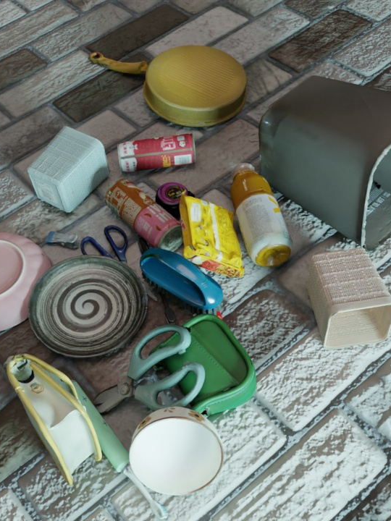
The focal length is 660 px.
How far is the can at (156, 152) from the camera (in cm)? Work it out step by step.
Edge pixels: (118, 158), (195, 148)
Actual size parallel to the image plane: about 13.5 cm
Size in the image = sqrt((195 - 118)^2 + (158 - 148)^2) = 78 px
Distance from the camera = focal length * actual size / size in the image = 660 * 13.5 / 78 = 114.2 cm
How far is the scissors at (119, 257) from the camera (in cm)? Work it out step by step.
Edge pixels: (79, 246), (156, 297)
Actual size parallel to the image plane: about 14.5 cm
Size in the image = sqrt((156 - 79)^2 + (297 - 246)^2) = 92 px
Distance from the camera = focal length * actual size / size in the image = 660 * 14.5 / 92 = 104.0 cm
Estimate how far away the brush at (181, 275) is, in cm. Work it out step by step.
Edge pixels: (142, 254), (221, 302)
Actual size parallel to the image plane: about 13.5 cm
Size in the image = sqrt((221 - 142)^2 + (302 - 254)^2) = 92 px
Distance from the camera = focal length * actual size / size in the image = 660 * 13.5 / 92 = 96.8 cm
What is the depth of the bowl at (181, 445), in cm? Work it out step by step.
Edge pixels: (128, 451), (223, 451)
Actual size parallel to the image plane: about 11.7 cm
Size in the image = 223 - 128 = 95 px
Distance from the camera = focal length * actual size / size in the image = 660 * 11.7 / 95 = 81.3 cm
